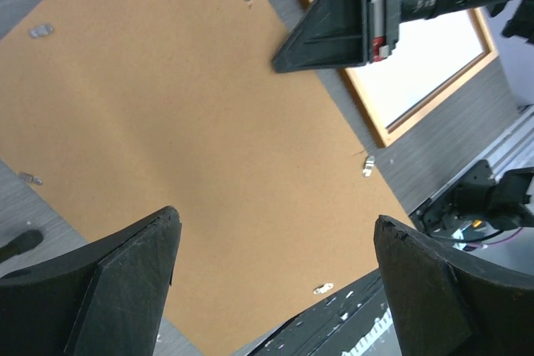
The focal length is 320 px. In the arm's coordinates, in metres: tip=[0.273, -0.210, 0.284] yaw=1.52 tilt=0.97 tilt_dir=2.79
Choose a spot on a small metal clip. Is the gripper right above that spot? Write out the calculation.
Small metal clip: pixel (43, 30)
Where the gripper would land: (202, 202)
Offset right in the image ~ -0.140 m
Offset up in the image ~ 0.152 m
Image right, in the arm's axes = (cos(yaw), sin(yaw)) = (cos(1.52), sin(1.52)) = (0.051, 0.999)
Image up, in the arm's axes = (-sin(yaw), cos(yaw)) = (-0.999, 0.051)
Move = offset right * image right + offset up * image up = -0.140 * (0.051, 0.999) + 0.152 * (-0.999, 0.051) = (-0.159, -0.132) m
Goal = tip + move = (0.273, -0.210) + (-0.159, -0.132) = (0.114, -0.342) m
Distance to move = sqrt((-0.159)**2 + (-0.132)**2) = 0.207 m
Lined up (within 0.02 m)? 0.207 >= 0.02, so no
